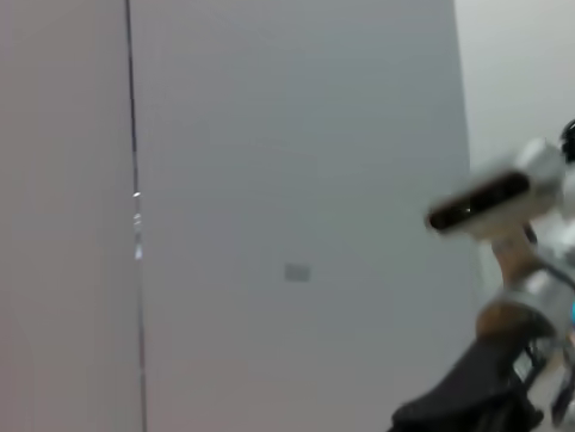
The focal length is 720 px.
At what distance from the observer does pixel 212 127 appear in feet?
2.835

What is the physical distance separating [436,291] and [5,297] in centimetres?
43.0

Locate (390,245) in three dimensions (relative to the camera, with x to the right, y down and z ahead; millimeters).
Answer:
(114, 32, 800)

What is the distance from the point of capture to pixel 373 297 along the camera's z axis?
0.800 meters

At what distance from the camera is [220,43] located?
871 mm

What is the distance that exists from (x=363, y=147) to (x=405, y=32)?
138 mm

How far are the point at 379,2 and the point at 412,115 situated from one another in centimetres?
13.7

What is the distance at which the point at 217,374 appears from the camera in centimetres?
84.1

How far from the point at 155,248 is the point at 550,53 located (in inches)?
72.32

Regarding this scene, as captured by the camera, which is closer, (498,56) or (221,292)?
(221,292)

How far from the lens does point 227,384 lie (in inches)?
32.94

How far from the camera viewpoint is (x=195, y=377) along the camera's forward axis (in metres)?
0.847

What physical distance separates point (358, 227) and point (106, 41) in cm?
37.0

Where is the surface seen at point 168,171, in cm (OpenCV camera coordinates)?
(-14.2, -5.4, 87.4)

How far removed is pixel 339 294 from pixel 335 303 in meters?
0.011

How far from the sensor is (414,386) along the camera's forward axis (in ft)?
2.572

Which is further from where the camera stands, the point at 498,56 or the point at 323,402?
the point at 498,56

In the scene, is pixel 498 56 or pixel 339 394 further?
pixel 498 56

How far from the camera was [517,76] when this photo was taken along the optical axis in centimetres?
232.6

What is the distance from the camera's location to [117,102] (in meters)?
0.875

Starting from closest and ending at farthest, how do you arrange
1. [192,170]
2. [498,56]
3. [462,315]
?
[462,315], [192,170], [498,56]

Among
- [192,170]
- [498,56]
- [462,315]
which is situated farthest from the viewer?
[498,56]

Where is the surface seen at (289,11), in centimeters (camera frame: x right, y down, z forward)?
(0.2, -24.1, 85.1)
